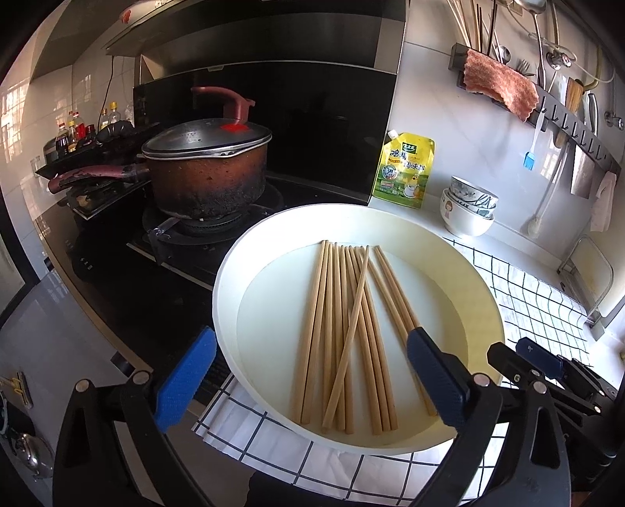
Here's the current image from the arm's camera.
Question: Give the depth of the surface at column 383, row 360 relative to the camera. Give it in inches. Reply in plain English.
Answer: From the viewpoint of this photo, the surface at column 383, row 360 is 7.9 inches away.

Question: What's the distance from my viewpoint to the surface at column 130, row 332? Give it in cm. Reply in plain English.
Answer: The range from the camera to the surface at column 130, row 332 is 20.8 centimeters.

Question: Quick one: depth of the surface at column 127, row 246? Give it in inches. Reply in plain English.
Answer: From where the picture was taken, the surface at column 127, row 246 is about 12.5 inches away.

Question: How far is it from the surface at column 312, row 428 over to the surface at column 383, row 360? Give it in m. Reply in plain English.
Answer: The straight-line distance between the surface at column 312, row 428 and the surface at column 383, row 360 is 0.091 meters.

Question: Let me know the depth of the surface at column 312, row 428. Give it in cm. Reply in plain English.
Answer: In this image, the depth of the surface at column 312, row 428 is roughly 14.8 centimeters.

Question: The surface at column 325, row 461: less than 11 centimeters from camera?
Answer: no

